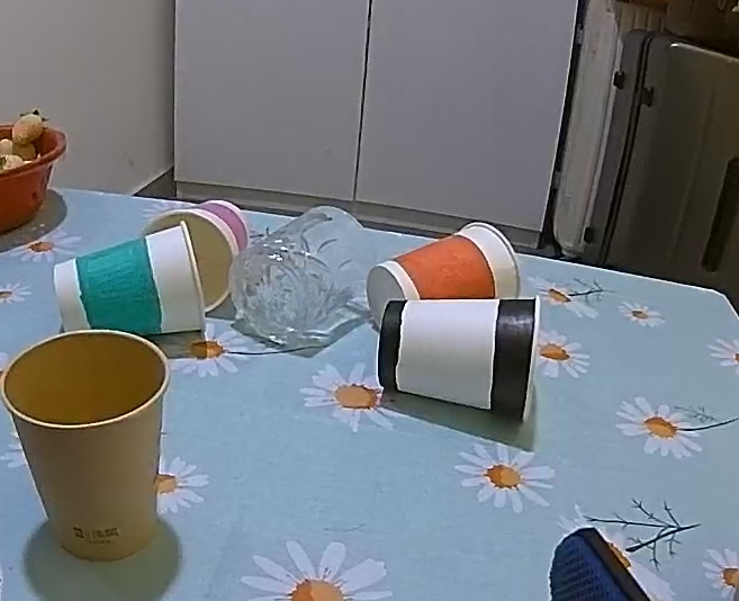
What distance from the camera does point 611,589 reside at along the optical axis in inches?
3.56

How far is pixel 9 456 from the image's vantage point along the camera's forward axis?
324 mm

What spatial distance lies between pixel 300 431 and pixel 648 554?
20.2 cm

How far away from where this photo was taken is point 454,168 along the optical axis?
5.703 feet

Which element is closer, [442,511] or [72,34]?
[442,511]

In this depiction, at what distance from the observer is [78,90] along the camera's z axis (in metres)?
1.316

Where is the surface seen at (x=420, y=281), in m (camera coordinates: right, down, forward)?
(0.033, -0.012, 0.455)

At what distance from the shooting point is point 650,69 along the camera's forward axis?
115.8 centimetres

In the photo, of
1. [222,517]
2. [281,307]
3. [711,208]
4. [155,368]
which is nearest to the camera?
[155,368]

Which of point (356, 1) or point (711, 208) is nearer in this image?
point (711, 208)

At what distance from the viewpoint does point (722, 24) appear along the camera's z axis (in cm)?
107.4

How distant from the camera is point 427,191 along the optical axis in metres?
1.777

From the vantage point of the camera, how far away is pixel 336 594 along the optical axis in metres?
0.281

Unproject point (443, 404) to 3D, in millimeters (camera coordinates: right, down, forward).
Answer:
(46, 63, 420)

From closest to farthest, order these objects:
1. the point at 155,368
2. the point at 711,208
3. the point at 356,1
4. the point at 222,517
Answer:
the point at 155,368
the point at 222,517
the point at 711,208
the point at 356,1

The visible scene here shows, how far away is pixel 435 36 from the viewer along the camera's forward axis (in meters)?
1.593

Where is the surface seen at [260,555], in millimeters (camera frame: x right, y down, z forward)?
(-48, 115, 295)

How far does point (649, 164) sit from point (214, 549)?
44.04 inches

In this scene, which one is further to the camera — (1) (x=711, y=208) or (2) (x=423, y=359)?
(1) (x=711, y=208)

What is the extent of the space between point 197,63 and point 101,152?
0.384 m

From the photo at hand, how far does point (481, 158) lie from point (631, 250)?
22.51 inches

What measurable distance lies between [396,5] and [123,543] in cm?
154.3

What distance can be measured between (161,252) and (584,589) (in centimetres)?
36.6
